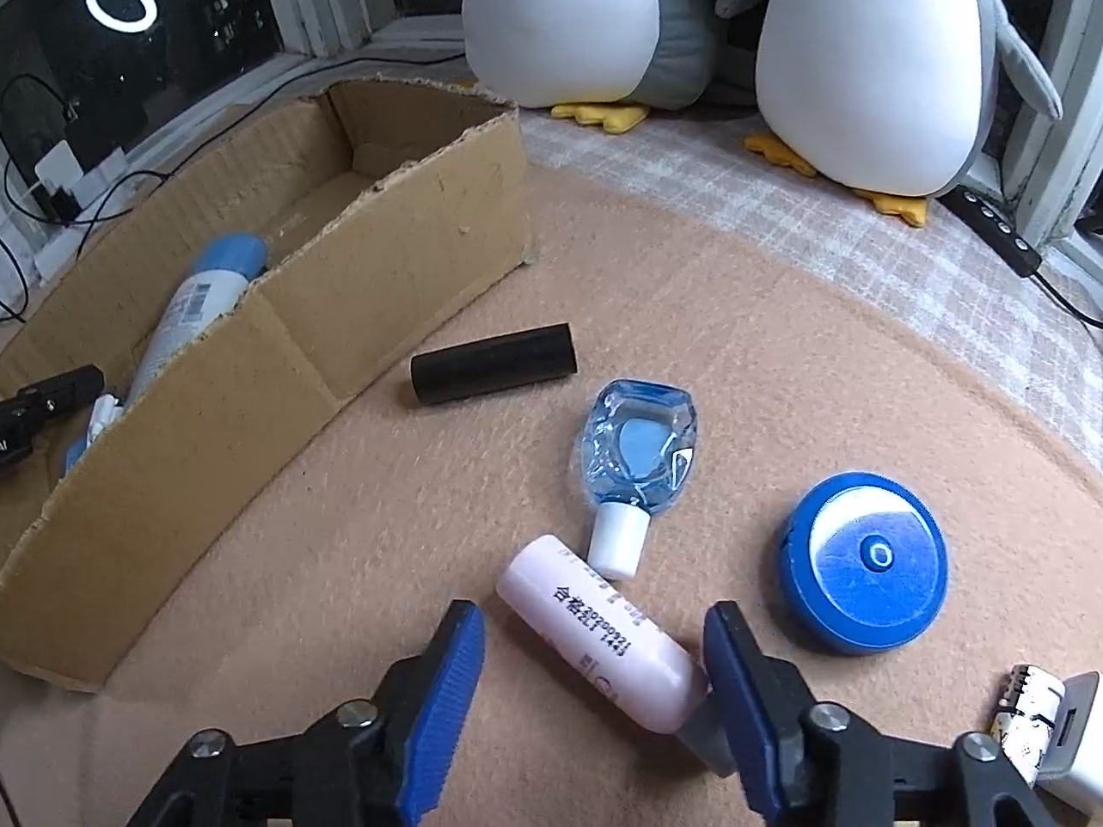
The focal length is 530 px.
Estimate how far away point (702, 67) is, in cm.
22.9
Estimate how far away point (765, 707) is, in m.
0.077
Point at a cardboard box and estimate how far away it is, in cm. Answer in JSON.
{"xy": [385, 202], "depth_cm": 12.4}
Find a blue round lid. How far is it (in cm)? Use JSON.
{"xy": [863, 552], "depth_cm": 12.3}
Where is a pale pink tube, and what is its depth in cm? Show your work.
Location: (600, 633)
Opposite edges: (575, 668), (631, 604)
Size in pixels = sqrt((631 - 575)^2 + (668 - 604)^2) = 85 px
Physical size: about 1.9 cm
Depth = focal length * physical size / size in pixels = 530 * 1.9 / 85 = 11.8 cm
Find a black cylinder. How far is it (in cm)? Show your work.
Location: (524, 358)
Opposite edges: (412, 381), (573, 348)
Size in pixels = sqrt((573 - 412)^2 + (381 - 348)^2) = 164 px
Physical size: about 5.1 cm
Depth = focal length * physical size / size in pixels = 530 * 5.1 / 164 = 16.5 cm
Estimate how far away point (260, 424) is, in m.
0.135
